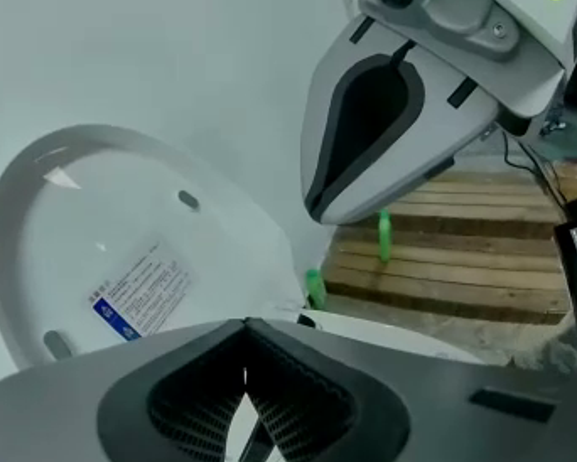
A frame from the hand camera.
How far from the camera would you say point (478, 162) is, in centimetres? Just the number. 121.5
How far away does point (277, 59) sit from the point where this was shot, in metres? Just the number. 0.734
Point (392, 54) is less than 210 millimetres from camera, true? Yes.
